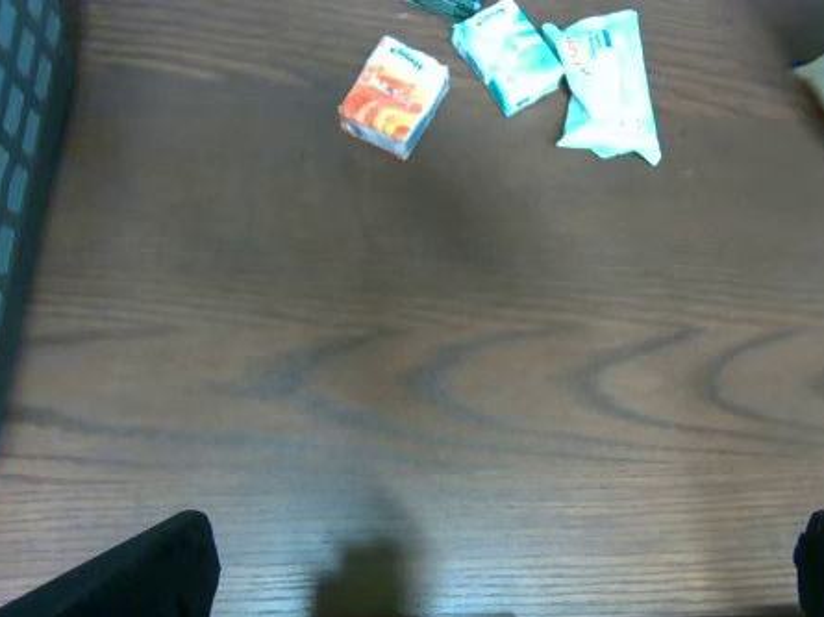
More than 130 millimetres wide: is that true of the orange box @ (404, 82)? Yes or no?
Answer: no
